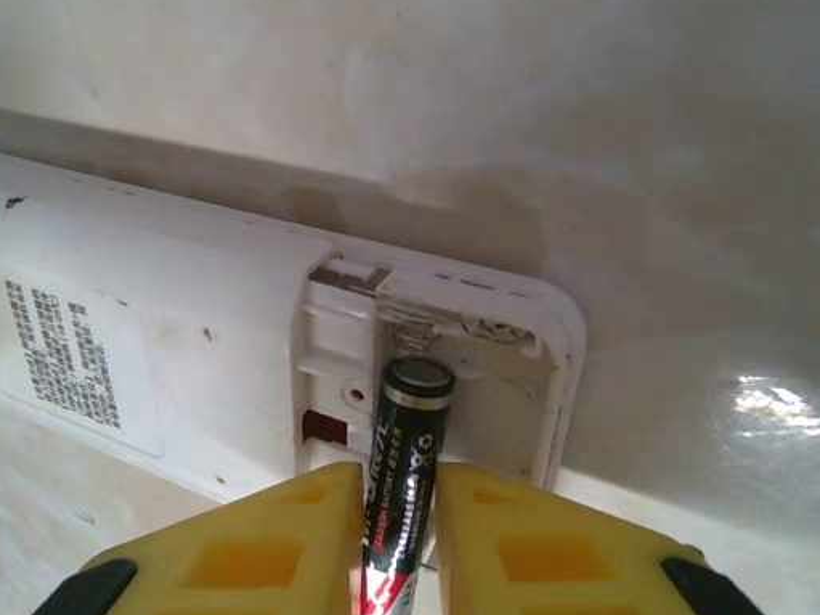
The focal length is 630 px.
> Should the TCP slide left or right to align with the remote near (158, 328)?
My answer: left.
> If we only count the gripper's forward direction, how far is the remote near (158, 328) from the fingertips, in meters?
I'd say 0.012 m.
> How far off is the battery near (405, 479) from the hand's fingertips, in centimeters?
Estimated at 0.7 cm.
